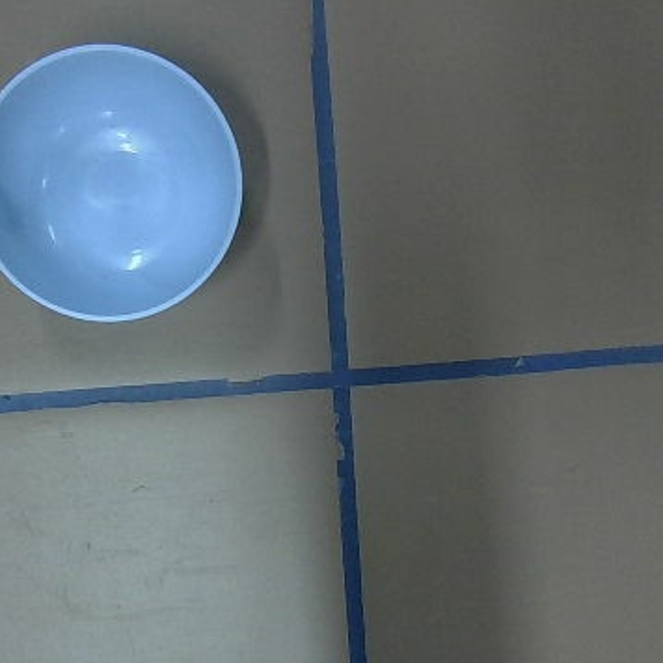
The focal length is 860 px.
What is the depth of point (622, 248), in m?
0.487
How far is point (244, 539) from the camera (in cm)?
50.5
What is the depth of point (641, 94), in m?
0.478
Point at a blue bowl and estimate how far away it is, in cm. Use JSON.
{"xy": [103, 168], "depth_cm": 47.0}
